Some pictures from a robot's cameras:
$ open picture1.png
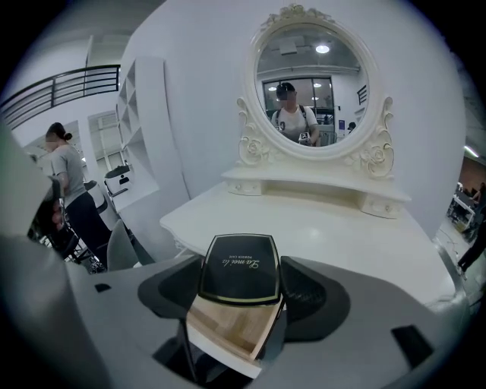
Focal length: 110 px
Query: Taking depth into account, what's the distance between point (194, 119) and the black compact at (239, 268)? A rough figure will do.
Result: 854 mm
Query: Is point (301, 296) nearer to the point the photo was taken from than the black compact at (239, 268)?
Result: yes
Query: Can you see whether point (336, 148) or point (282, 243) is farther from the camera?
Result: point (336, 148)
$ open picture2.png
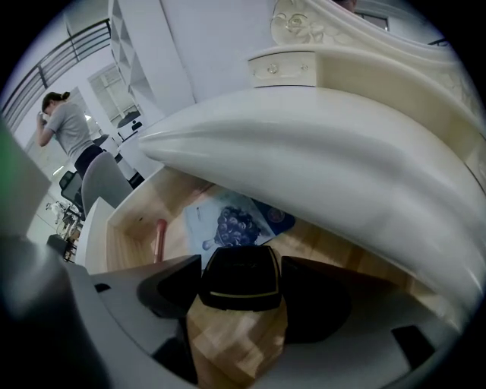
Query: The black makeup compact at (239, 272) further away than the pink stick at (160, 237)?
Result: no
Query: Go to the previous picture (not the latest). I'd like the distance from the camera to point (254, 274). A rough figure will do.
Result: 80 mm
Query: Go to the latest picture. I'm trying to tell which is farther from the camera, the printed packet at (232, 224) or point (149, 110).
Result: point (149, 110)
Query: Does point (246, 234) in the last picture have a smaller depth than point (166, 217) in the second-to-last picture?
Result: yes
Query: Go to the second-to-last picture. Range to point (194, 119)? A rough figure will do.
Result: 631 mm
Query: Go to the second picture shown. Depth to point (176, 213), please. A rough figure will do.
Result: 205 mm
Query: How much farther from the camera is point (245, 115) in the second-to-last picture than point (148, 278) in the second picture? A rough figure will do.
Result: 389 mm
